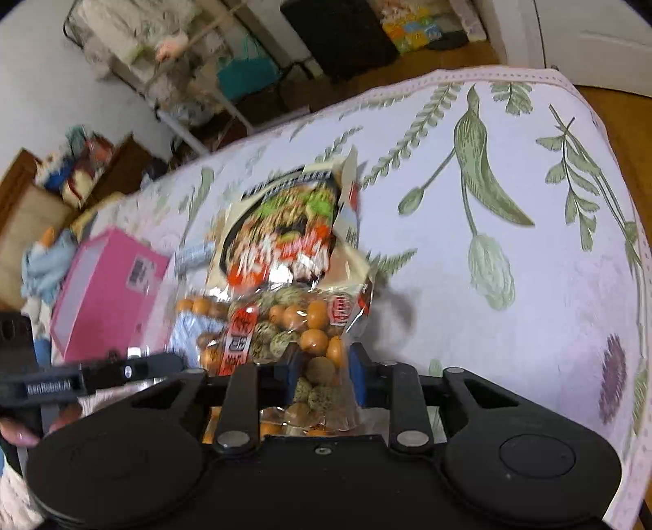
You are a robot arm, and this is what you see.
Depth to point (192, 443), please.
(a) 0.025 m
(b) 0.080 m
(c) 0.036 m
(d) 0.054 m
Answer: d
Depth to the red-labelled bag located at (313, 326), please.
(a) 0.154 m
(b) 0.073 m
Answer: a
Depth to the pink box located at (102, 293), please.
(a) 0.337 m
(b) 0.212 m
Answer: a
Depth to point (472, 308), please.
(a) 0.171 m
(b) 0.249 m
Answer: a
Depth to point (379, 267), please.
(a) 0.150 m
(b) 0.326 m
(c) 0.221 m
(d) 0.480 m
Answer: c
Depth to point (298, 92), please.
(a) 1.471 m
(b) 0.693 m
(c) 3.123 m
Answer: a
